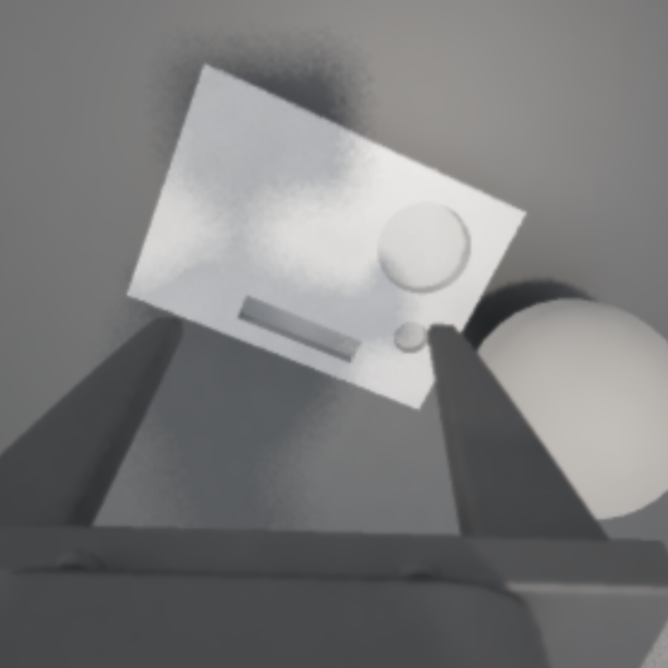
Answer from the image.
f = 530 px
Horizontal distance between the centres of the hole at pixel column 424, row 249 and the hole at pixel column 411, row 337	3.0 cm
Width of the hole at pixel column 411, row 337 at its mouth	1.2 cm
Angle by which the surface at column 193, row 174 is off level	0 deg
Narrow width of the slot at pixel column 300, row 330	0.9 cm
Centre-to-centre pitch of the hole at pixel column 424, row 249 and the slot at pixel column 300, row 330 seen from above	4.8 cm
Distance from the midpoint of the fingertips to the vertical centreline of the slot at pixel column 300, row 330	2.7 cm
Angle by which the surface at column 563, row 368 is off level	52 deg
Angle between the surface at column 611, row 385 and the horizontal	38 deg
